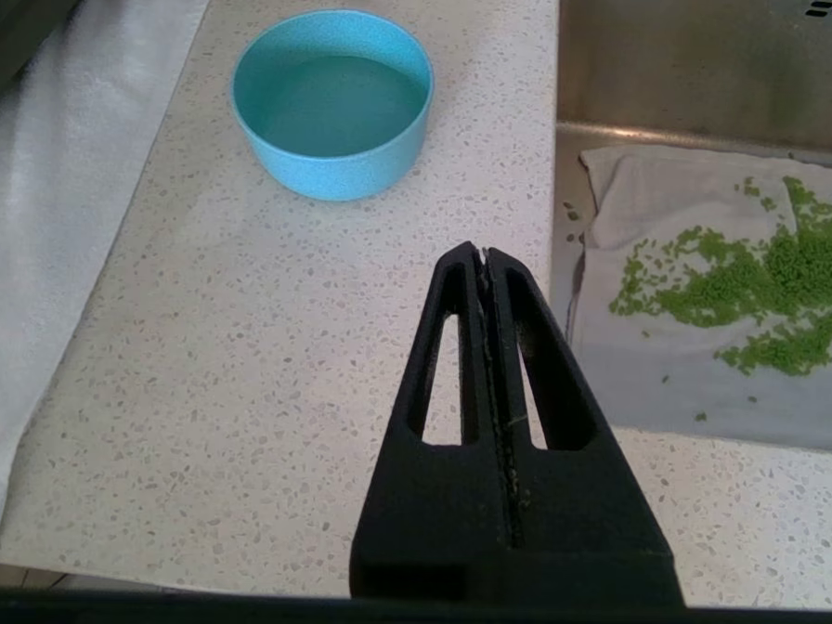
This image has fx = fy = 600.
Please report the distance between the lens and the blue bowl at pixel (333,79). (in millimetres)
approximately 381 millimetres
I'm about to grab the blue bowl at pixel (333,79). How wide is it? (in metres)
approximately 0.115 metres
